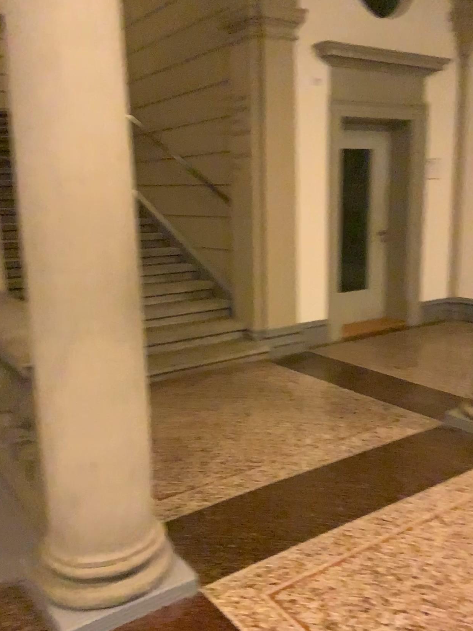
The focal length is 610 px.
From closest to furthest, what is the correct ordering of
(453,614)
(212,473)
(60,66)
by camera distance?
(60,66), (453,614), (212,473)

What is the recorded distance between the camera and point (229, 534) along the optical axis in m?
2.68

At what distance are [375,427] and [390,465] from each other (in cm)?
55

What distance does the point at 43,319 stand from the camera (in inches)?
78.5

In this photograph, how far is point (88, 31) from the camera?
189 cm

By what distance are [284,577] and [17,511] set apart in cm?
134

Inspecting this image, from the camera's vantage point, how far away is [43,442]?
2.10 meters

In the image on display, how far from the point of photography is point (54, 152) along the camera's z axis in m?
1.89

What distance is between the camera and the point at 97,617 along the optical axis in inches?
83.3

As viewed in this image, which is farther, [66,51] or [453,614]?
[453,614]

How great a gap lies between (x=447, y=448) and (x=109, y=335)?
230 cm

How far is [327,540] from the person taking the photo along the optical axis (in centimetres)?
261

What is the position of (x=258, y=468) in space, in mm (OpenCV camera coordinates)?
(121, 840, 3344)

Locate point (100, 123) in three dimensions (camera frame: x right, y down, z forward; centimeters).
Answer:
(-44, -61, 196)

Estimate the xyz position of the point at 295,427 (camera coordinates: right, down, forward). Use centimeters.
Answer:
(38, 72, 391)

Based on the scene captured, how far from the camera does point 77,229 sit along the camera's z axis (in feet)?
6.43

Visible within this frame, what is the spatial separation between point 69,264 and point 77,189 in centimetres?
24

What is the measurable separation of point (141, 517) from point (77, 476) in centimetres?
31

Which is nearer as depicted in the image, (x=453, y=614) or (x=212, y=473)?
(x=453, y=614)

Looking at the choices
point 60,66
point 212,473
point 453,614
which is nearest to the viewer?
point 60,66

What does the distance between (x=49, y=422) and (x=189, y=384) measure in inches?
109

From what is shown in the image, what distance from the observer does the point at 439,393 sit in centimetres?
428
